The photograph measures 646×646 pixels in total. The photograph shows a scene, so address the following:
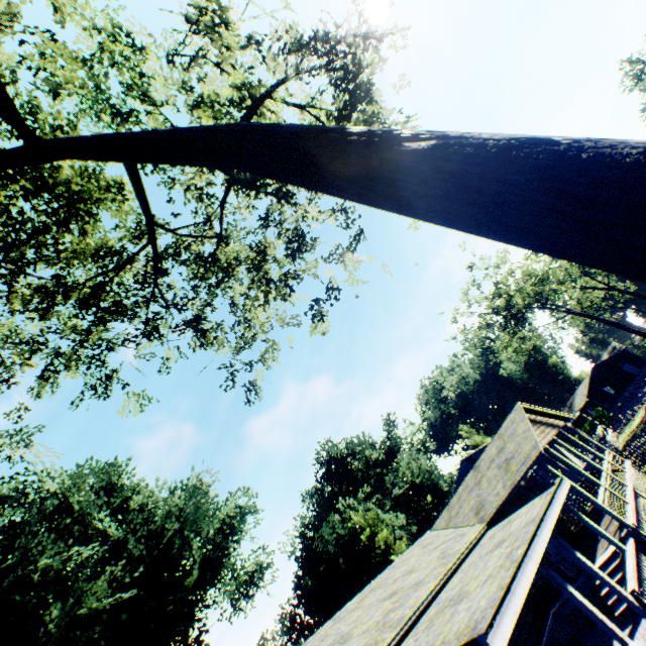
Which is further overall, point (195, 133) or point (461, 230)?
point (195, 133)

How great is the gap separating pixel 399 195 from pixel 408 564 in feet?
61.7

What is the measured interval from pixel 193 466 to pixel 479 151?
49.4 m

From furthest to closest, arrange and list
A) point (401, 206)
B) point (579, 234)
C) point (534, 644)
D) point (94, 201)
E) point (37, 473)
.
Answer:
point (37, 473)
point (534, 644)
point (94, 201)
point (401, 206)
point (579, 234)

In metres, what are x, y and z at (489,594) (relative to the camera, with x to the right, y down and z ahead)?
(3.62, 5.92, 7.05)

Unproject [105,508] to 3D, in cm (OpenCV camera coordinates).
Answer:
(-1816, 1546, 2697)

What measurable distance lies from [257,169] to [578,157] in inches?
109

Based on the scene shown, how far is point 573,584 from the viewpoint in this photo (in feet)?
42.2

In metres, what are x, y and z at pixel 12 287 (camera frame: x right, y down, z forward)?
(-7.54, -0.87, 7.84)

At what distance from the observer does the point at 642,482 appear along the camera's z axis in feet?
61.4

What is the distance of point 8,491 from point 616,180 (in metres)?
42.0

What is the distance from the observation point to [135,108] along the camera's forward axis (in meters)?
9.48

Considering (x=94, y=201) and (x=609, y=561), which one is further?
(x=609, y=561)

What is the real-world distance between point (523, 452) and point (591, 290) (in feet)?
218

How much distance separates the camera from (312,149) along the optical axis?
268 cm

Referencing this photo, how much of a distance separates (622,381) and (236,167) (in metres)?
78.5

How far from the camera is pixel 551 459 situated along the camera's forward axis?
21641mm

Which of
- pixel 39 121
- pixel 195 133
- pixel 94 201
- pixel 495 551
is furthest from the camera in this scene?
pixel 495 551

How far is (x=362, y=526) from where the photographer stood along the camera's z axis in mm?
37938

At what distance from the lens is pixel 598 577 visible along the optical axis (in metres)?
9.44

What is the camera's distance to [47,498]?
29.8 meters

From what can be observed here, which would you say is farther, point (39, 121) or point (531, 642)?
point (531, 642)

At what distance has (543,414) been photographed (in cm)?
2041
